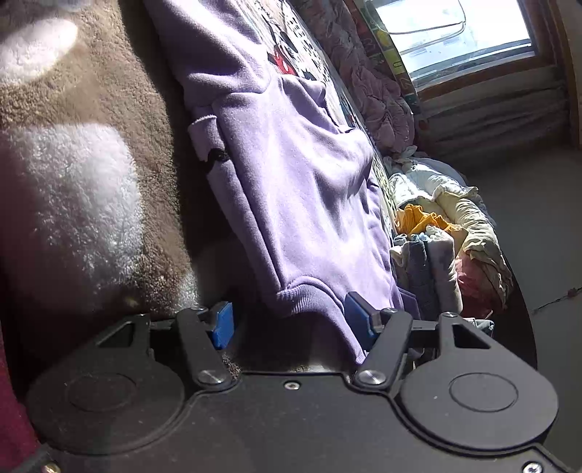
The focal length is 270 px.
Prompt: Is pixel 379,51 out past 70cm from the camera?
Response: yes

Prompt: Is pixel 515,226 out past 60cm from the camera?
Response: yes

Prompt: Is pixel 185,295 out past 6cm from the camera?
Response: yes

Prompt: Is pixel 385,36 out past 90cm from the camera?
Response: yes

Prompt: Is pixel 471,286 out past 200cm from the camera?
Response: no

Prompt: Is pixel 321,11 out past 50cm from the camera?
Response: yes

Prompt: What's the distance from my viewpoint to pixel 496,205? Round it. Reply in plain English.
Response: That's 153cm.

